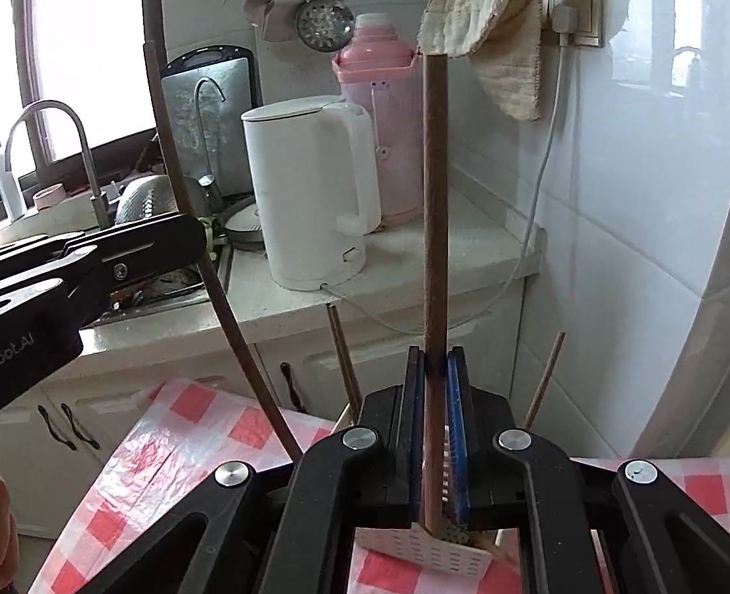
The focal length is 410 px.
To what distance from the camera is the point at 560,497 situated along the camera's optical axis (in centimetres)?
6.0

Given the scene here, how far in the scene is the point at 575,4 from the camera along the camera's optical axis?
33.0cm

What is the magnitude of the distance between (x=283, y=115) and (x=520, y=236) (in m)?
0.404

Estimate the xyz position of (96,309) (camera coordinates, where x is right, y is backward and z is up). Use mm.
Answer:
(-80, -101, -6)

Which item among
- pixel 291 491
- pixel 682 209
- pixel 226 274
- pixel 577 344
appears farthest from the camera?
pixel 226 274

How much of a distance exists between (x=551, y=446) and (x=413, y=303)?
503 mm

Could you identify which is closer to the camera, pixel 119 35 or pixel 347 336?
pixel 347 336

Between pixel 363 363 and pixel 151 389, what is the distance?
1.171 ft

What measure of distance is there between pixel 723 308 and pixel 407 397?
43.5cm

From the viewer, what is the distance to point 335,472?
7.3cm

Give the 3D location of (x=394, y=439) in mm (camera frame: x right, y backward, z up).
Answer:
(6, -85, -31)

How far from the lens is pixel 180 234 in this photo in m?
0.133

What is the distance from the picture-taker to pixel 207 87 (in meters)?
0.826

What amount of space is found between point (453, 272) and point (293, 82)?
21.02 inches

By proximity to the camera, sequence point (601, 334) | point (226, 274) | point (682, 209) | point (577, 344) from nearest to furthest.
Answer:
point (682, 209) → point (601, 334) → point (577, 344) → point (226, 274)

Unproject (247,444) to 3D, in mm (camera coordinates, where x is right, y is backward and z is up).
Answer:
(-154, -479, -187)

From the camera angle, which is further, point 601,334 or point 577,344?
point 577,344

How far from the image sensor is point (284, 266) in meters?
0.565

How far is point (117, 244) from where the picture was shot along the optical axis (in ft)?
0.377

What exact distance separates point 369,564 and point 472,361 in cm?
44.9

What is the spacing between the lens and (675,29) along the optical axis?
0.224 m

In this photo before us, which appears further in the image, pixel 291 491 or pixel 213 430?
pixel 213 430

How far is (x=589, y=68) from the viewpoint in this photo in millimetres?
359
